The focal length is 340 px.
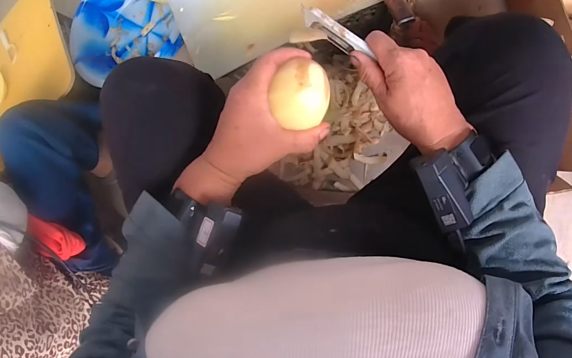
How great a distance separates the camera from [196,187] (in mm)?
308

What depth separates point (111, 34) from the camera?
0.835m

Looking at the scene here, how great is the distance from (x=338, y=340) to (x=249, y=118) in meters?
0.202

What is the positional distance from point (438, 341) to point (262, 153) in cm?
21.2

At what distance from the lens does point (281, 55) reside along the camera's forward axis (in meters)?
0.301

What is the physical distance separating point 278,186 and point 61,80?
0.528 metres

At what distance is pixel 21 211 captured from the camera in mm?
420

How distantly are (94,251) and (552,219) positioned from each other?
1116mm

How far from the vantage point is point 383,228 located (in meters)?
0.301

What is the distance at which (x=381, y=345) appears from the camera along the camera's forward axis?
0.164m

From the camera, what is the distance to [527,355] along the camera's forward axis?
0.148 m

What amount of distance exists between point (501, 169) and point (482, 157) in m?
0.022

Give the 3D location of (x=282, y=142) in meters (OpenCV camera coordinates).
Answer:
(-0.003, -0.033, 0.306)

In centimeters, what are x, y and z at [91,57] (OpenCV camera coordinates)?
(-51.4, -32.4, 75.2)

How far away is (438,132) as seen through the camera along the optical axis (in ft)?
0.901

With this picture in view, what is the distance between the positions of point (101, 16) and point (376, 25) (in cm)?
74.4

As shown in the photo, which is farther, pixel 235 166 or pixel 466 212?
pixel 235 166

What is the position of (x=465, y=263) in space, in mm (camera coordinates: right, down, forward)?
(169, 79, 282)

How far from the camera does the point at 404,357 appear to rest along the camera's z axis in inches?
6.14
